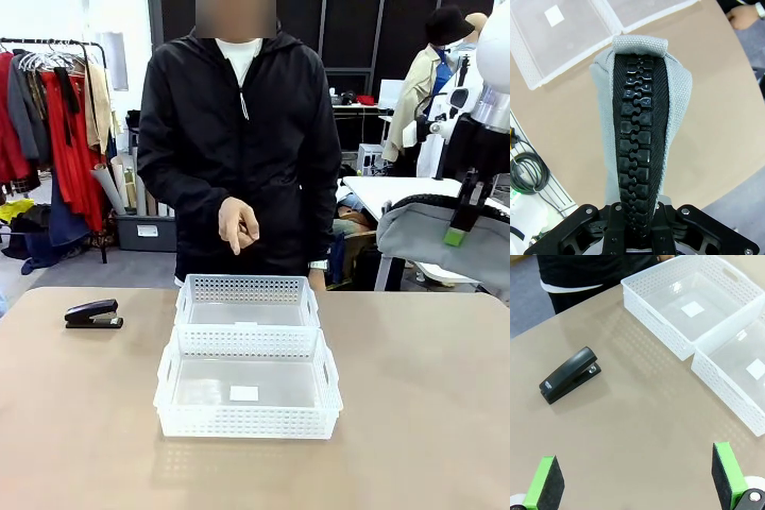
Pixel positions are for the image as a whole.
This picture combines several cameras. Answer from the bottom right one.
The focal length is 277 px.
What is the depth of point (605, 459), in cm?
44.7
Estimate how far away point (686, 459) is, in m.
0.453
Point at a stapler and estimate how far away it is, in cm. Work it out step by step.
Pixel: (569, 376)
Edge pixels: (542, 396), (596, 356)
Size in the image = √((596 − 542)² + (396 − 356)²) = 67 px
Real size ≈ 11.6 cm
Depth = focal length × real size / size in the image = 277 × 11.6 / 67 = 48.0 cm
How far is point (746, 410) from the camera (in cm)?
46.0
